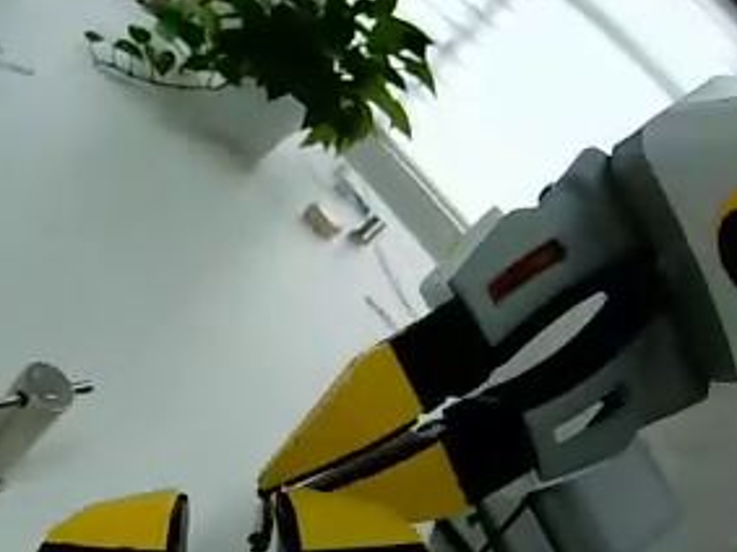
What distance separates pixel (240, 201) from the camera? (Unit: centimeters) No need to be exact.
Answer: 68 cm or so.
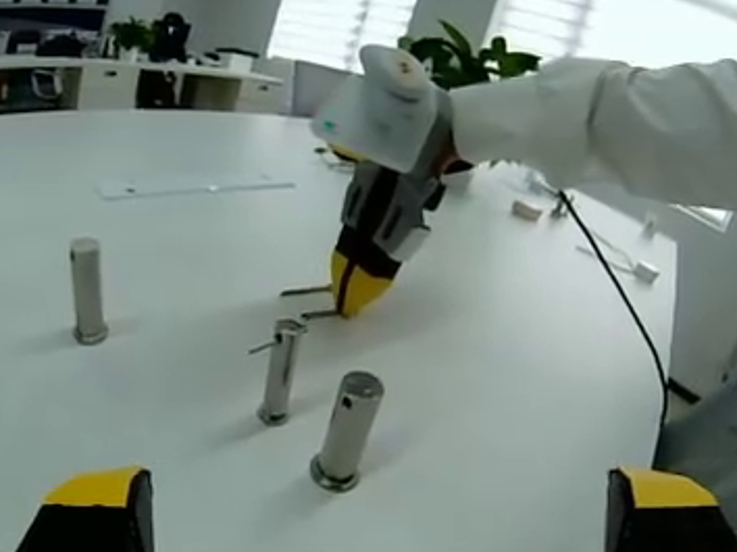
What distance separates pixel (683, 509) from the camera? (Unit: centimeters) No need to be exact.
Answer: 7 cm or so.
